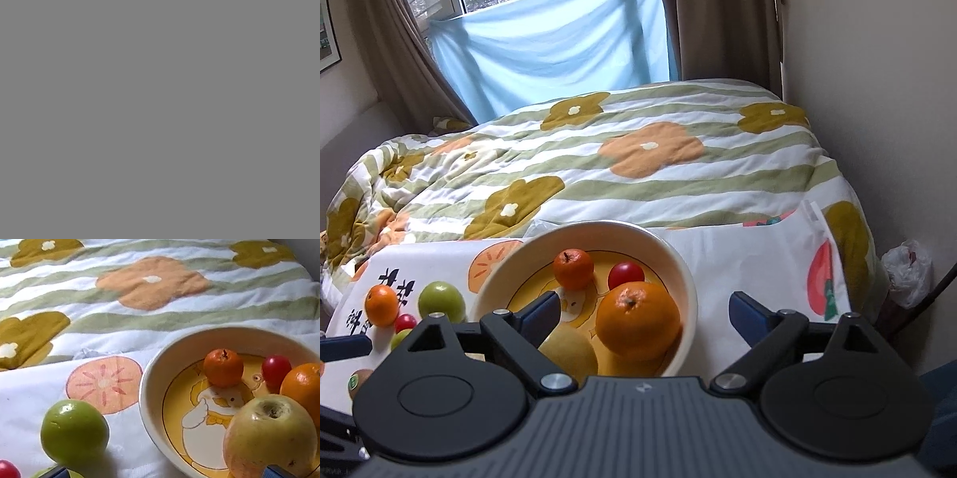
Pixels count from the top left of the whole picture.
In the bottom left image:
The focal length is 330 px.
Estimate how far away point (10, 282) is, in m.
0.877
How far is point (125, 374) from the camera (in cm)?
34.3
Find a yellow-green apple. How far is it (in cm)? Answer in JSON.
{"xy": [268, 438], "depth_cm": 21.3}
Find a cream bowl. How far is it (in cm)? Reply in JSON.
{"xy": [147, 394], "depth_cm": 28.1}
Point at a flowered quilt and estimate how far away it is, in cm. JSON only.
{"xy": [127, 279], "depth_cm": 83.7}
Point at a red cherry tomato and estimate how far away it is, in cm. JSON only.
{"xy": [275, 367], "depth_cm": 31.0}
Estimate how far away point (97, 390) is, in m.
0.327
